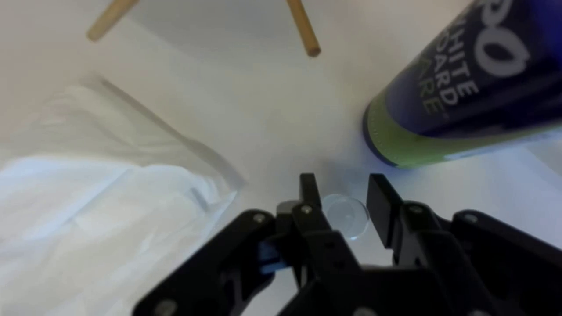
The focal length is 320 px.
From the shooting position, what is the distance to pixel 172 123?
19.9 cm

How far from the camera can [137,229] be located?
0.183m

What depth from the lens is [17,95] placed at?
0.197m

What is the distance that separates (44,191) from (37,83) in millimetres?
76

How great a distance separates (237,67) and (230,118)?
0.033 metres

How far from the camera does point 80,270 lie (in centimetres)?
18.0

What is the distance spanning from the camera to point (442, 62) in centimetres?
10.6

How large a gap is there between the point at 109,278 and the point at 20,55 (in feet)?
0.483

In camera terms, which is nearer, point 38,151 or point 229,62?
point 38,151

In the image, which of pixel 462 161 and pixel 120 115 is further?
pixel 462 161

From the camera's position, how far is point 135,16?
206 mm

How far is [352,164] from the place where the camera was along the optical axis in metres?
0.199

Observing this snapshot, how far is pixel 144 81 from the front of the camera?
20.1 centimetres

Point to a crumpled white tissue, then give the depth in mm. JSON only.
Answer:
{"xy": [110, 210], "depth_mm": 181}

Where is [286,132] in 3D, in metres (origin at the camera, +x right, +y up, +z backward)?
(0.002, 0.017, -0.200)

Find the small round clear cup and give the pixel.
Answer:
(346, 216)

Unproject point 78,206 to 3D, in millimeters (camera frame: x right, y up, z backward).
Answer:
(-110, -25, -173)

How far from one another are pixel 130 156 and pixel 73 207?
4.2cm

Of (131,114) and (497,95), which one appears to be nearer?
(497,95)
